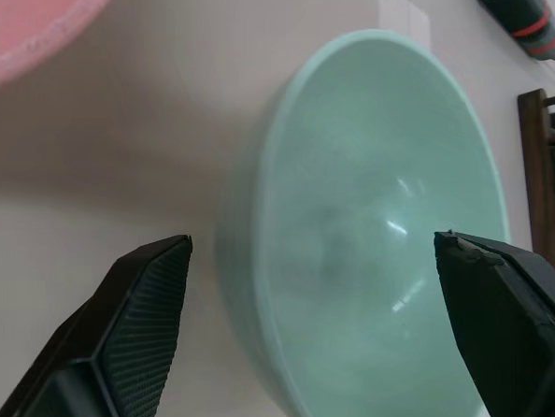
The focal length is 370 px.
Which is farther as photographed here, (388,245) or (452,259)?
(388,245)

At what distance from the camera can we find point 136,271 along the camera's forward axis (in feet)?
0.236

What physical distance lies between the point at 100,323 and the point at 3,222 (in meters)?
0.056

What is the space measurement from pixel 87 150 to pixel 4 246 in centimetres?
3.3

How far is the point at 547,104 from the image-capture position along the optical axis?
36.8cm

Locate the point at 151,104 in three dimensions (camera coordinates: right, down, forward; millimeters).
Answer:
(-42, -35, 124)

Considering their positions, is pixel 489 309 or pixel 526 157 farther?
pixel 526 157

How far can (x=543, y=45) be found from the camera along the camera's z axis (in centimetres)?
38.6

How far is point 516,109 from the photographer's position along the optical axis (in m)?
0.384

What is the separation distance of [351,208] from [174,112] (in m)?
0.083

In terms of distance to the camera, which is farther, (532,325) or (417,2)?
(417,2)

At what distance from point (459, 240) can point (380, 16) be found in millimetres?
185

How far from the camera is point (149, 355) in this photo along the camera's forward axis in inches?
2.83

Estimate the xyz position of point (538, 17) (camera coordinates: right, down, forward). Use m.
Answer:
(0.252, -0.185, 0.349)

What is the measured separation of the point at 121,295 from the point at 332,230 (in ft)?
0.339

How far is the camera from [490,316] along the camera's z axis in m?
0.073

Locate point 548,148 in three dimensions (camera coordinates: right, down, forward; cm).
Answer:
(26.9, -6.0, 36.0)

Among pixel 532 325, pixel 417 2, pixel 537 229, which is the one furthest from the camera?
pixel 537 229

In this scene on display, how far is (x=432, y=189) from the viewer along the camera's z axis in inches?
6.80

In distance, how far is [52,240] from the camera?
10.3 centimetres

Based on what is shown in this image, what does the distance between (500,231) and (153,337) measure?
0.167 meters

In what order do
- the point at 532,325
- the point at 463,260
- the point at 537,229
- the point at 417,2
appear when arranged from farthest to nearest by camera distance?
the point at 537,229
the point at 417,2
the point at 463,260
the point at 532,325

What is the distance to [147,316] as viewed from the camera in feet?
0.232
